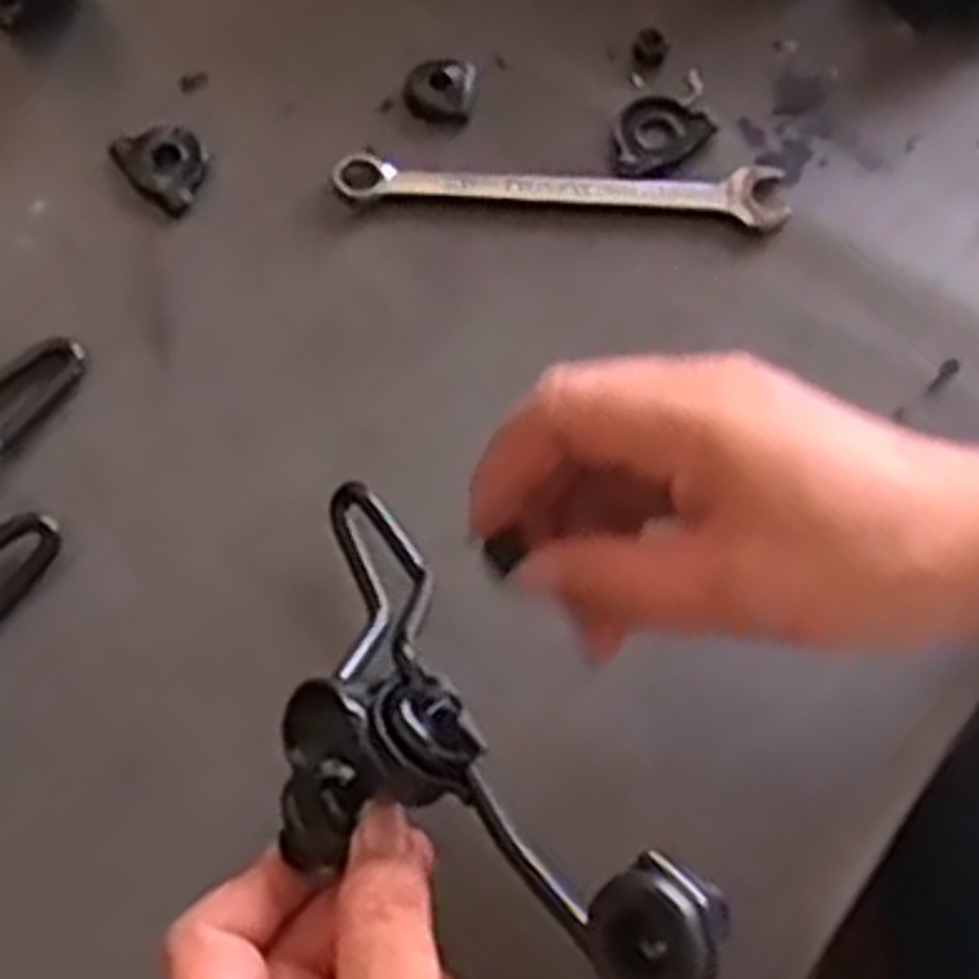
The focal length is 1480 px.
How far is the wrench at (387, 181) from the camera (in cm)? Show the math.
Edges: (331, 184), (783, 201)
Physical size across the view ≈ 16.9 cm
Apparent size = √((783 - 331)² + (201 - 184)²) = 452 px
Distance from the camera = focal length · physical size / apparent size = 1480 · 16.9 / 452 = 55.3 cm
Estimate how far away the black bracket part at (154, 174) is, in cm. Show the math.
Edges: (117, 137), (189, 209)
Physical size across the view ≈ 3.9 cm
Apparent size = √((189 - 117)² + (209 - 137)²) = 102 px
Distance from the camera = focal length · physical size / apparent size = 1480 · 3.9 / 102 = 56.6 cm
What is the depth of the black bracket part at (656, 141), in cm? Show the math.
Edges: (610, 132), (716, 132)
Physical size across the view ≈ 4.0 cm
Apparent size = 716 - 610 = 106 px
Distance from the camera = focal length · physical size / apparent size = 1480 · 4.0 / 106 = 55.8 cm
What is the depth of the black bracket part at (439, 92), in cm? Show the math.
Edges: (401, 91), (476, 91)
Physical size across the view ≈ 2.9 cm
Apparent size = 476 - 401 = 75 px
Distance from the camera = focal length · physical size / apparent size = 1480 · 2.9 / 75 = 57.2 cm
